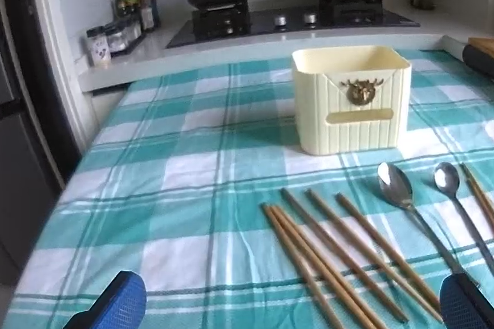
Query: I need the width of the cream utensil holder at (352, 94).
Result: 6.4 inches
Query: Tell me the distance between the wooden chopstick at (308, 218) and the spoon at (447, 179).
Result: 7.4 inches
